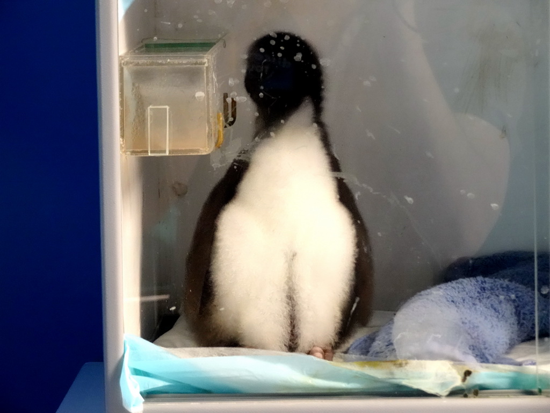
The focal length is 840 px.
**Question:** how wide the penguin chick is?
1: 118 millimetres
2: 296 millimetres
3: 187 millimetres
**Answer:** 3: 187 millimetres

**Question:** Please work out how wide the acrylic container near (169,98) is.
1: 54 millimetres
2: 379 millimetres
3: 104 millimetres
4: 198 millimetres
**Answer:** 3: 104 millimetres

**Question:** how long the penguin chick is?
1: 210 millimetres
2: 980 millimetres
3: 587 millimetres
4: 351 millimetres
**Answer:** 4: 351 millimetres

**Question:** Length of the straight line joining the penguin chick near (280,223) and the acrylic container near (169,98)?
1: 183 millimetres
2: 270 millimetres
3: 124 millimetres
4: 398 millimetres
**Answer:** 1: 183 millimetres

